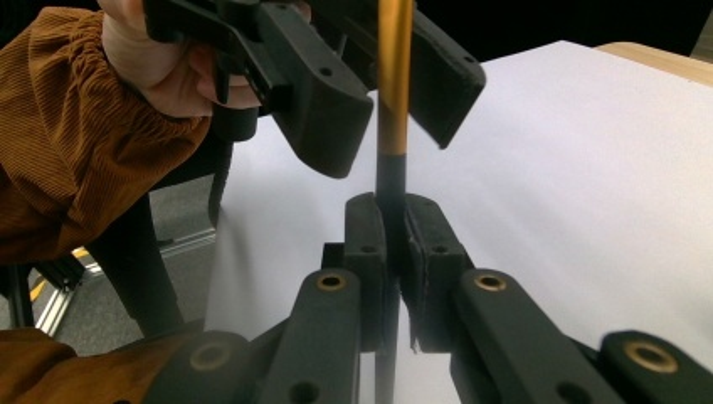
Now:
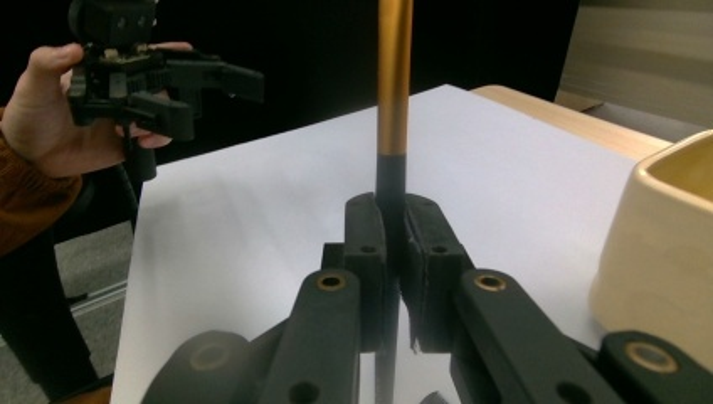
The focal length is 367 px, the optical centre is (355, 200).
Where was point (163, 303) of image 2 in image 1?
[249, 262]
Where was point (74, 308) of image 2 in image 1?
[163, 251]
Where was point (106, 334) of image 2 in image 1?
[188, 277]
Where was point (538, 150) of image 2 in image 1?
[697, 121]
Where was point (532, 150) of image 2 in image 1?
[687, 121]
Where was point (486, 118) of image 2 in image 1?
[618, 81]
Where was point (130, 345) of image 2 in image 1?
[216, 302]
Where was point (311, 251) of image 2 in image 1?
hidden
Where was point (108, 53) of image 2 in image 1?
out of view
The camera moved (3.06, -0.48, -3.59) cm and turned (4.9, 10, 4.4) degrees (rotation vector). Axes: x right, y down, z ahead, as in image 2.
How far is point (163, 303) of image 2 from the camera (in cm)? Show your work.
Same point in image 1: (249, 262)
Lens distortion: small
Without the rotation = (249, 262) rotated by (-4.9, -10, -4.4) degrees = (179, 312)
Parallax in x = 179 − 163 = 16 px
Pixels from centre = 179 − 355 = -176 px
Depth = (focal length × move right − pixels from centre × move ahead) ÷ parallax = (367 × 3.06 − (-176) × (-3.59)) ÷ 16 = (1123.02 − 631.84) ÷ 16 = 491.18 ÷ 16 = 30.7 cm
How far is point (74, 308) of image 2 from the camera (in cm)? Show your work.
Same point in image 1: (163, 251)
Lens distortion: small
Without the rotation = (163, 251) rotated by (-4.9, -10, -4.4) degrees = (74, 311)
Parallax in y = 311 − 308 = 3 px, too small to triangulate
Depth by eye ≈ 120.8 cm
